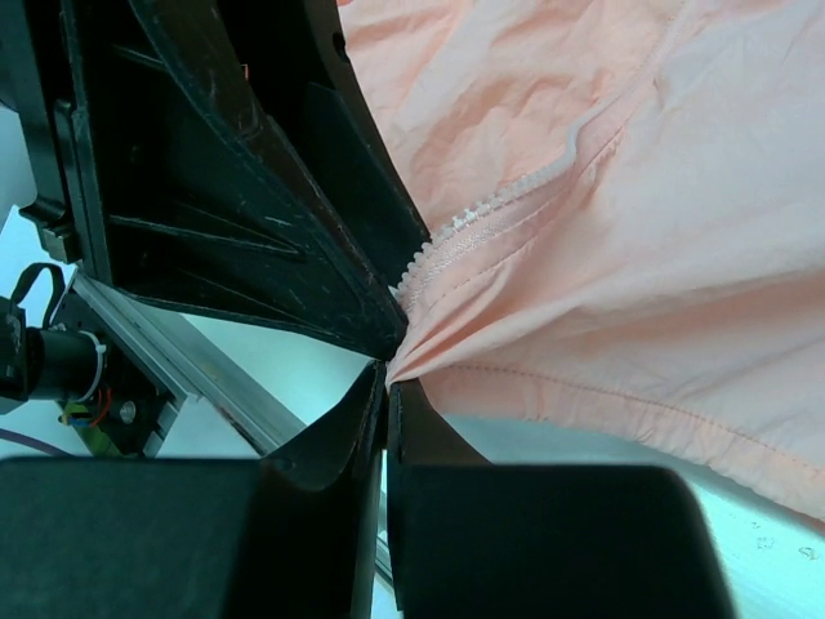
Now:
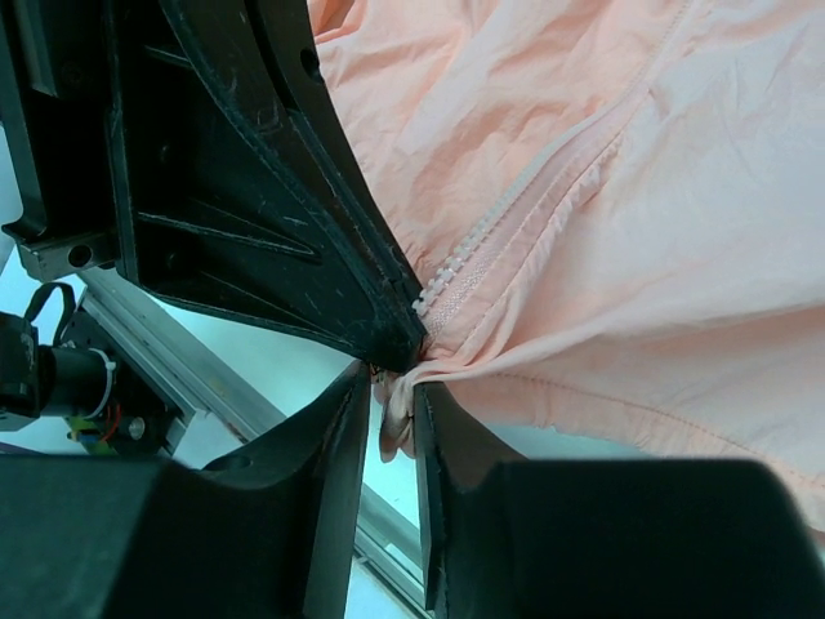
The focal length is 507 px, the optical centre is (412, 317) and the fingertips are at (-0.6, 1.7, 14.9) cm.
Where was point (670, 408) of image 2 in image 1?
[674, 400]
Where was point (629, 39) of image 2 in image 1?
[639, 8]
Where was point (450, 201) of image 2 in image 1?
[449, 180]
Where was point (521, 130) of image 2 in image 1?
[524, 105]
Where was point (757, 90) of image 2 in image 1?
[770, 69]
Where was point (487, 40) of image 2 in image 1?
[490, 10]
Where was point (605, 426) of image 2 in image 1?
[603, 420]
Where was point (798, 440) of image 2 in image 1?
[812, 431]
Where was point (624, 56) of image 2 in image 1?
[634, 25]
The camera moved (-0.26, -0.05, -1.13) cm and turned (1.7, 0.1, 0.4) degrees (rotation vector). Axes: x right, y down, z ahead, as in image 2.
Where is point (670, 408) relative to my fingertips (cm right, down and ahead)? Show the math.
Same point in image 1: (674, 400)
Lens distortion: small
With the camera's turn undone = (674, 400) rotated by (-1.7, -0.1, -0.4) degrees = (675, 414)
Disparity in y = 414 - 408 = 6 px, too small to triangulate
Estimated depth ≈ 20.8 cm
Right of the camera = (x - centre x) · depth / focal length = (670 - 412) · 20.8 / 507 = 10.6 cm
Down from the camera = (y - centre y) · depth / focal length = (408 - 317) · 20.8 / 507 = 3.7 cm
From the fingertips = (right, down, depth) - fingertips = (10.6, 3.7, 20.8) - (-0.6, 1.7, 14.9) = (11.2, 2.0, 5.9) cm
Between the fingers? no
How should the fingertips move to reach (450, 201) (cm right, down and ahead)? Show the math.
Same point in image 1: (449, 180)
Lens distortion: small
With the camera's turn undone = (449, 180) rotated by (-1.7, -0.1, -0.4) degrees = (447, 196)
Disparity in y = 196 - 201 = -5 px, too small to triangulate
Estimated depth ≈ 32.1 cm
Right of the camera = (x - centre x) · depth / focal length = (450 - 412) · 32.1 / 507 = 2.4 cm
Down from the camera = (y - centre y) · depth / focal length = (201 - 317) · 32.1 / 507 = -7.3 cm
From the fingertips = (right, down, depth) - fingertips = (2.4, -7.3, 32.1) - (-0.6, 1.7, 14.9) = (3.0, -9.0, 17.2) cm
Between the fingers? no
